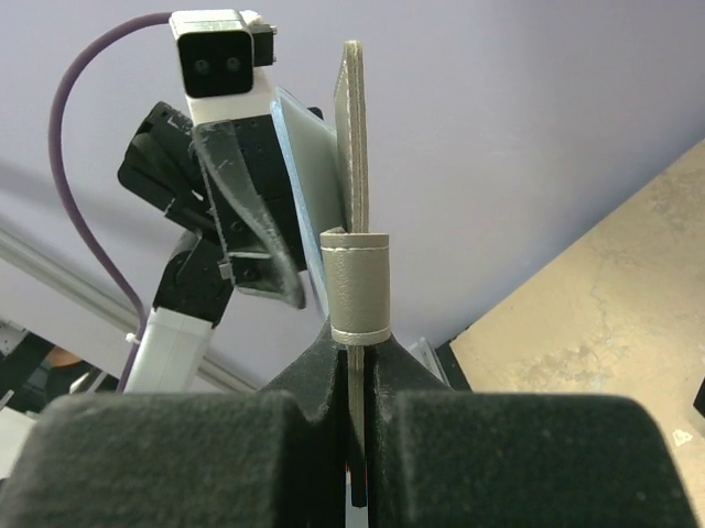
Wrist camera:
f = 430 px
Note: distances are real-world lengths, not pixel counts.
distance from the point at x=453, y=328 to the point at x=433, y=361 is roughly 3 in
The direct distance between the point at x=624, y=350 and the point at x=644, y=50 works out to 17 in.
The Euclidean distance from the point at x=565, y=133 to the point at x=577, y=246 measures 7 in.
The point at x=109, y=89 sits 22 in from the camera.
